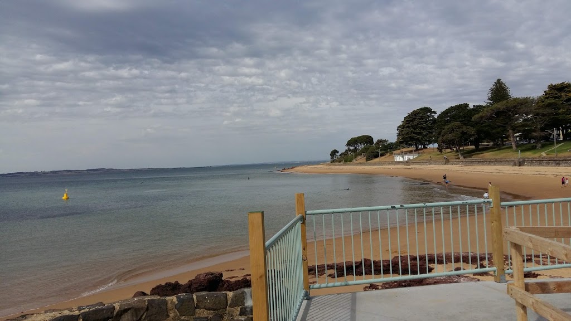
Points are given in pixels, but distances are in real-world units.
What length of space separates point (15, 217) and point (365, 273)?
106 ft

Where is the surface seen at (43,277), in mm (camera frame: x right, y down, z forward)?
(-7295, 3517, 11219)

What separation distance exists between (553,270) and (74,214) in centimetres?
3141

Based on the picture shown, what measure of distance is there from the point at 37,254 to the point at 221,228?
7.60 meters

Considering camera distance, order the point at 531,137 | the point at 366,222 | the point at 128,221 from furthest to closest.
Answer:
the point at 531,137 > the point at 128,221 > the point at 366,222

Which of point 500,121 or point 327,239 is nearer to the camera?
point 327,239

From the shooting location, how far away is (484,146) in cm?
6975

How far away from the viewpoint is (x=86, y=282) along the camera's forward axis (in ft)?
34.2

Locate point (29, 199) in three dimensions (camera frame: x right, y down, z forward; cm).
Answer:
(-3563, 539, 5181)

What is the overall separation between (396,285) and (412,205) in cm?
256

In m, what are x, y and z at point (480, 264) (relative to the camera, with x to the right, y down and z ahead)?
(4.24, 2.27, 8.09)

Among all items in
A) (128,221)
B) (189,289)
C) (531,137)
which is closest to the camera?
(189,289)

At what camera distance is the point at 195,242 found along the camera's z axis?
50.0 ft

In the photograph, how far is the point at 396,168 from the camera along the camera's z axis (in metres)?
70.1

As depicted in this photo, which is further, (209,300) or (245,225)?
(245,225)

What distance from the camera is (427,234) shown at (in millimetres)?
13055

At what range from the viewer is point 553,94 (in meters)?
51.8

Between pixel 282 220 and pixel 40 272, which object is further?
pixel 282 220

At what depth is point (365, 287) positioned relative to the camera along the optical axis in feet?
22.6

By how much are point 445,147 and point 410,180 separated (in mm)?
30397

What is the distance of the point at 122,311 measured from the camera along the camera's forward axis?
5.38 m

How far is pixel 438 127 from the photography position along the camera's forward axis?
78.2 meters

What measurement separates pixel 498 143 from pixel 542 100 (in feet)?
46.0
